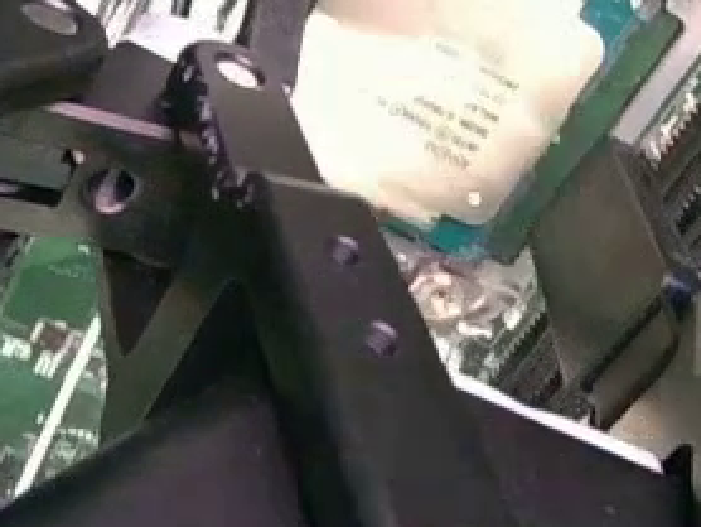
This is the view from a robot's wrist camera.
So how far away from us is the point at (659, 230) in this picture? -> Approx. 13.0 cm.
Estimate the distance that separates the point at (248, 31) and the point at (659, 230). -> Approx. 6.0 cm.
Camera-to-point at (230, 354) range? -> Approx. 9.4 cm.
Estimate the distance between the camera and the point at (248, 31). -> Approx. 12.8 cm.
